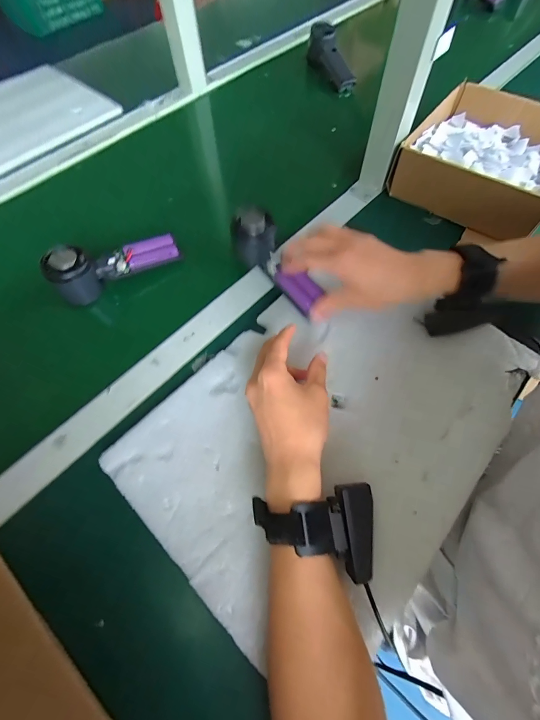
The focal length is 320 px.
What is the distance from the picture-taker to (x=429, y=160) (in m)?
0.413

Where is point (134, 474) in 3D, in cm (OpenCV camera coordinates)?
(-13.0, 11.0, 30.8)

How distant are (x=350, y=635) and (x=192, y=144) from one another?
2.831ft

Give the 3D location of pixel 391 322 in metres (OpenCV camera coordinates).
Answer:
(0.133, -0.041, 0.353)

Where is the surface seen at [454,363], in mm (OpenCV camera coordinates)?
(201, 3, 352)

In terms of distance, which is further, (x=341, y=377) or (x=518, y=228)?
(x=518, y=228)

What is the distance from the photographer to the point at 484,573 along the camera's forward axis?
25.8 centimetres

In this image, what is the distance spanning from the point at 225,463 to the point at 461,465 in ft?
0.741

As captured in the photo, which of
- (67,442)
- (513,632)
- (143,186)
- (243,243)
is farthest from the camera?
(143,186)

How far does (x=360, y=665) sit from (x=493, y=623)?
3.98 inches

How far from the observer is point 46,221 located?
745mm

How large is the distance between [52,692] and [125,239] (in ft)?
2.686

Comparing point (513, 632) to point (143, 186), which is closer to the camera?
point (513, 632)

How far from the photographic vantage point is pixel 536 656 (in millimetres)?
195

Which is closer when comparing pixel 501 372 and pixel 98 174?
pixel 501 372

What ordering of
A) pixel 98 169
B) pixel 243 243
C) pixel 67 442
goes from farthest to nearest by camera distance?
pixel 98 169
pixel 243 243
pixel 67 442

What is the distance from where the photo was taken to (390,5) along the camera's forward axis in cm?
89.5

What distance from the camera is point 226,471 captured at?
311 millimetres

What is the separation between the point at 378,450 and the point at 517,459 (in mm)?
137

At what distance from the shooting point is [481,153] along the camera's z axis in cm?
44.6

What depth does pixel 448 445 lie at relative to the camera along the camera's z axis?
313 millimetres

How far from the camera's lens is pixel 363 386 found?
35.0 centimetres

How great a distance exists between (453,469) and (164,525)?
0.897 feet
